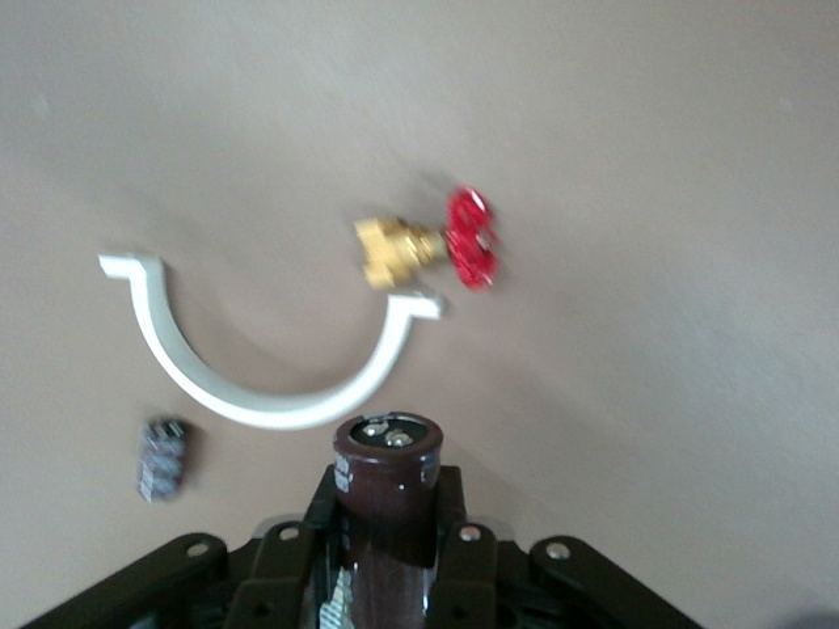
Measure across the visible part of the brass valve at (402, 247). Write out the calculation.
Real size ≈ 3.3 cm
Endpoints: (397, 218), (409, 277)
Size in the image = √((409 - 397)² + (277 - 218)²) = 60 px
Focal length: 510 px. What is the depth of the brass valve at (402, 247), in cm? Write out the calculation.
Distance = focal length · real size / size in the image = 510 · 3.3 / 60 = 28.1 cm
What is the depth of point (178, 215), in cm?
30.5
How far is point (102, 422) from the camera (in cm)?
34.9
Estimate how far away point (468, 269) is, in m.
0.256
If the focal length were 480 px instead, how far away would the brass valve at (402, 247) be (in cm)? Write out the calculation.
Distance = focal length · real size / size in the image = 480 · 3.3 / 60 = 26.4 cm
